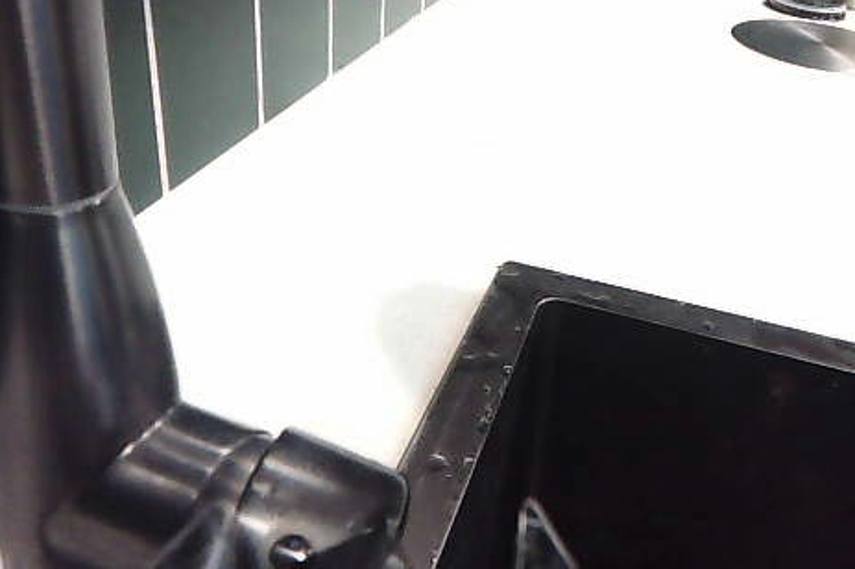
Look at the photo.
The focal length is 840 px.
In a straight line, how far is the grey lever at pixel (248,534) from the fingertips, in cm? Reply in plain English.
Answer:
The grey lever at pixel (248,534) sits 7.8 cm from the gripper's fingertips.
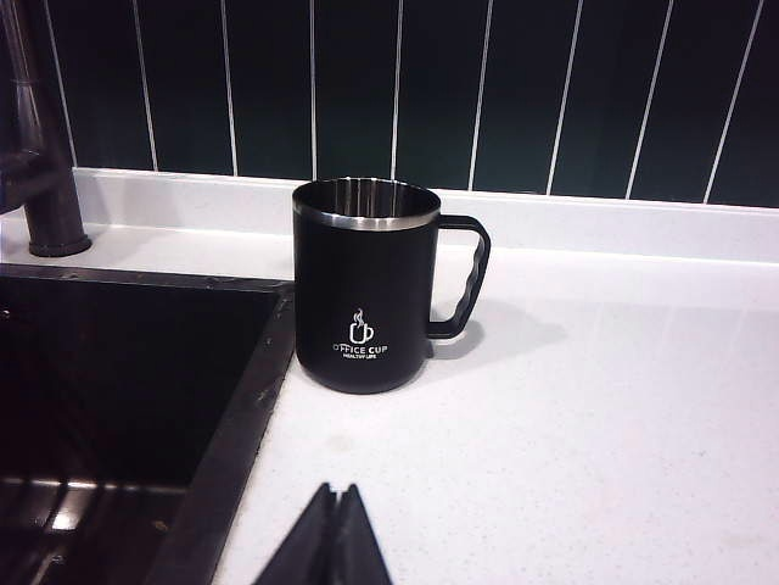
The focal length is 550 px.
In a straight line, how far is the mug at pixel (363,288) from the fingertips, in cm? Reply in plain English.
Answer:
The mug at pixel (363,288) sits 19.9 cm from the gripper's fingertips.
